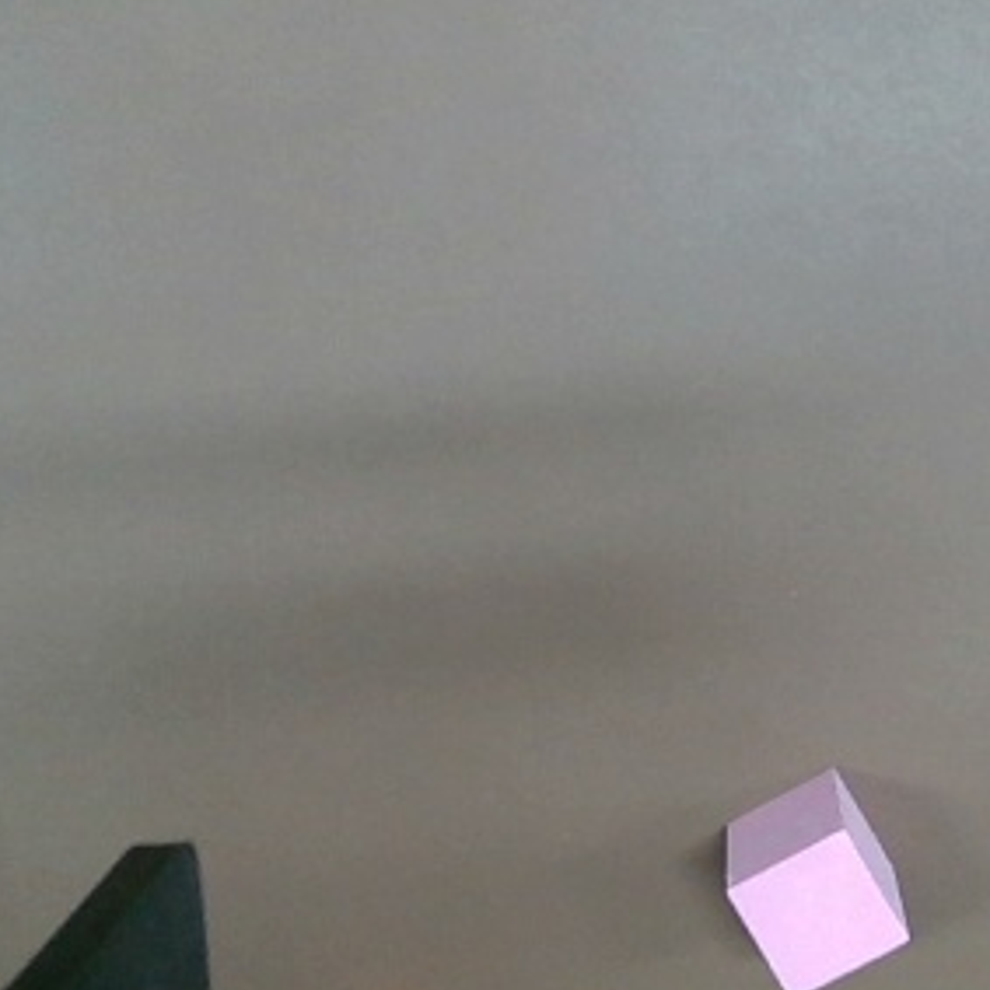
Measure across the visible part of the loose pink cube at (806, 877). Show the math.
Actual span ≈ 8.3 cm
Opposite edges: (766, 802), (858, 971)
Span in pixels = sqrt((858 - 766)^2 + (971 - 802)^2) = 192 px
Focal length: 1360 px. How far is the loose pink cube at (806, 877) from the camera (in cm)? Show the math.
Distance from the camera = focal length * actual span / span in pixels = 1360 * 8.3 / 192 = 58.8 cm
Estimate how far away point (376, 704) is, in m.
0.643
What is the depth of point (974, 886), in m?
0.646
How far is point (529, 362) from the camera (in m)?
0.623
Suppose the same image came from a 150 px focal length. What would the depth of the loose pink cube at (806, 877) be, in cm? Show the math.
Distance from the camera = focal length * actual span / span in pixels = 150 * 8.3 / 192 = 6.5 cm
